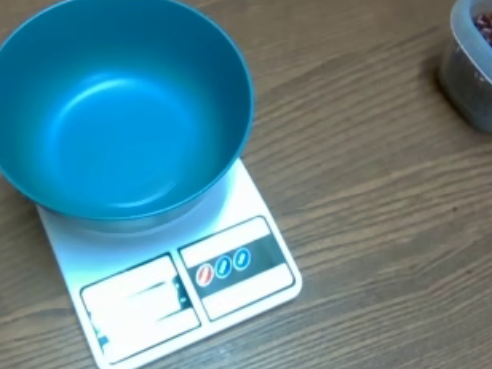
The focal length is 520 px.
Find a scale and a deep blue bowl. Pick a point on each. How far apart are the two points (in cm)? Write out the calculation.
Scale: at (170, 281), depth ≈ 35.6 cm
Deep blue bowl: at (115, 91), depth ≈ 38.7 cm
Gap across the image ≈ 14.4 cm
Depth gap = 38.7 - 35.6 = 3.1 cm
Straight-line distance = √(gap across the image² + depth gap²) = √(14.4² + 3.1²) = 14.7 cm
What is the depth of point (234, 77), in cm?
33.5
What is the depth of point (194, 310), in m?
0.352
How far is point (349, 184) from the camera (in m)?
0.408
